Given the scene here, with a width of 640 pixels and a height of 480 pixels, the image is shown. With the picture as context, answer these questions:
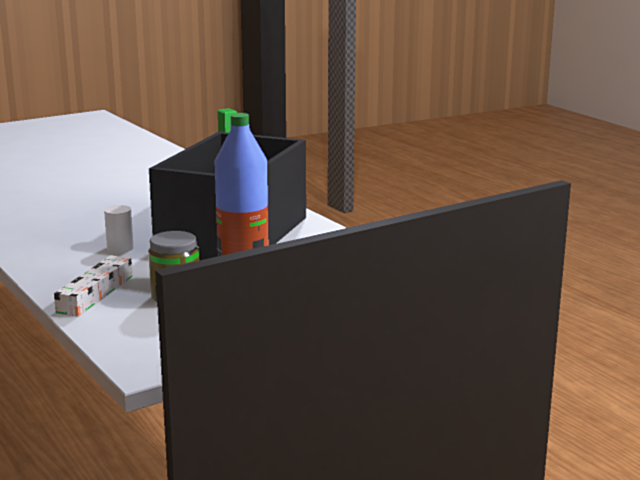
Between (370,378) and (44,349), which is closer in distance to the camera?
(370,378)

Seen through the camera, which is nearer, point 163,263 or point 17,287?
point 163,263

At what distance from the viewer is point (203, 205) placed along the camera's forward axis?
1877 millimetres

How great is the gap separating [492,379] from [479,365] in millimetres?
44

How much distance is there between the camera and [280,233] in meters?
2.02

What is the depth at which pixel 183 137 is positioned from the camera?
517.8 cm

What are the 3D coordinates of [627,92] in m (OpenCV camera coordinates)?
(1.707, -0.819, 5.633)

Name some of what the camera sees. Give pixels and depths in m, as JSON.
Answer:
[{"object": "cylinder", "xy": [118, 228], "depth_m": 1.937}, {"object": "bottle", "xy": [241, 190], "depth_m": 1.684}]

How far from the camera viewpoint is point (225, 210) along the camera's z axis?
5.592ft

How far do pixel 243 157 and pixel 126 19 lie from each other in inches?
134.05

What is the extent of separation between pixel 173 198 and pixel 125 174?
1.964 ft

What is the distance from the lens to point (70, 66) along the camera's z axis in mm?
4796

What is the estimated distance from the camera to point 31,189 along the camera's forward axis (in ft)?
7.67

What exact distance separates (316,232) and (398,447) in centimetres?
65.1

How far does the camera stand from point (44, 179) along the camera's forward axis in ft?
7.92

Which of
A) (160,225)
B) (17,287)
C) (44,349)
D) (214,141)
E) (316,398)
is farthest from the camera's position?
(44,349)

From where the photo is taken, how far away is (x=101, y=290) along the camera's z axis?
173.7 cm

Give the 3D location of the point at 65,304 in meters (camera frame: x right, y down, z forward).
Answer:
(-0.420, 0.106, 1.675)
